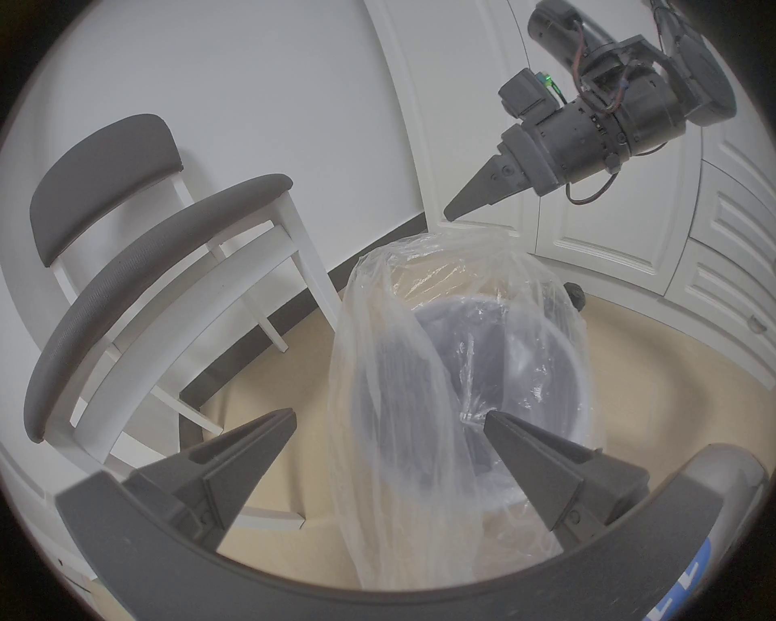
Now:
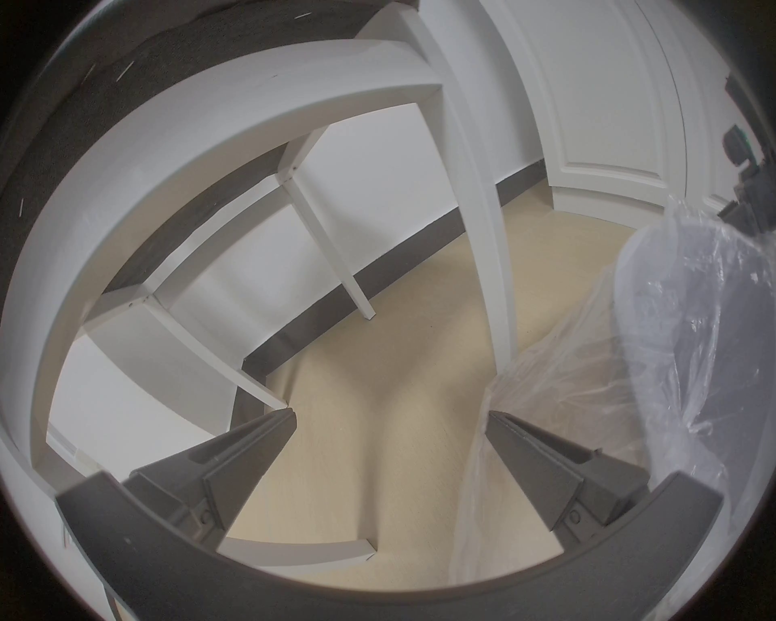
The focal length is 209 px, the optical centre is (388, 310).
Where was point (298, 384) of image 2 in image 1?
[229, 411]
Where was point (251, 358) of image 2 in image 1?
[186, 391]
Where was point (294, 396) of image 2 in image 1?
[228, 419]
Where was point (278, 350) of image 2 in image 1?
[208, 383]
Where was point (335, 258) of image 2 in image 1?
[252, 307]
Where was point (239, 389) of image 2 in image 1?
[181, 417]
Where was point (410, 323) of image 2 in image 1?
[313, 354]
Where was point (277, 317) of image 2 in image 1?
[206, 355]
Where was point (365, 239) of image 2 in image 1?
[276, 286]
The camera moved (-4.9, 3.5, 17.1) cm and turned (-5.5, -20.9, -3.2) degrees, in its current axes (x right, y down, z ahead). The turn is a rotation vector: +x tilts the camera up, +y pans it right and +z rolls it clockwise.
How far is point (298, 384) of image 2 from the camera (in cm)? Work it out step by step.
In image 1: (229, 411)
Lens distortion: too large to triangulate
Depth ≈ 49.4 cm
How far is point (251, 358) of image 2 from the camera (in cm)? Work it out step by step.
In image 1: (186, 391)
Lens distortion: too large to triangulate
Depth ≈ 54.3 cm
